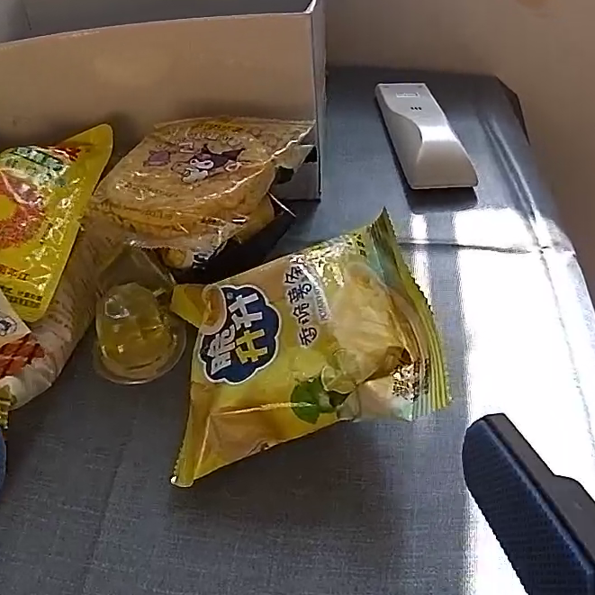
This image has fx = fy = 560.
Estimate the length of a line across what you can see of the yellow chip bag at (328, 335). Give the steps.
Real size ~ 9.9 cm
Edges: (190, 378), (429, 304)
Size in the image = sqrt((429 - 190)**2 + (378 - 304)**2) = 250 px
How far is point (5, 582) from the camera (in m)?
0.180
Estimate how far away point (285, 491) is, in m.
0.203
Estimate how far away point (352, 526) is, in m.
0.189
